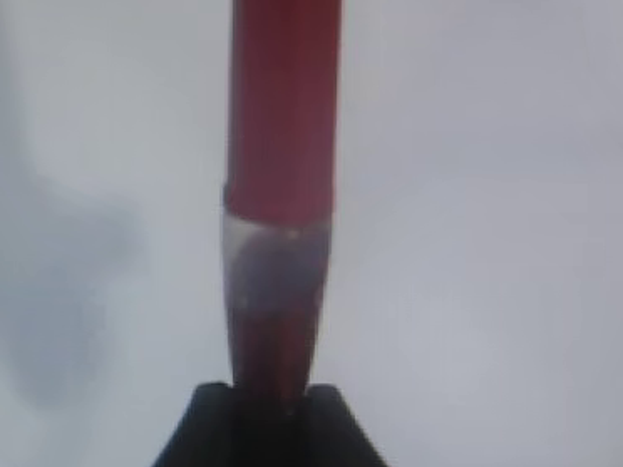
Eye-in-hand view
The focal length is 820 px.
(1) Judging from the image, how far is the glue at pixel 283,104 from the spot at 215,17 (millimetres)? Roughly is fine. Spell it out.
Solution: one hundred eighty-four millimetres
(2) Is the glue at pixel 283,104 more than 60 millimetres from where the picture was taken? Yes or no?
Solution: yes
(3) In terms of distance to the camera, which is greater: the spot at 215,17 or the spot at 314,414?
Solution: the spot at 215,17
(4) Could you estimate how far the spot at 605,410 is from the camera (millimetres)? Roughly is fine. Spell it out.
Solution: three hundred five millimetres
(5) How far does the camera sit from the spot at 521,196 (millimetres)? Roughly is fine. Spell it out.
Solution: two hundred ninety-four millimetres
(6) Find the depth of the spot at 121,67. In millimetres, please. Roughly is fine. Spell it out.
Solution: two hundred sixty-three millimetres
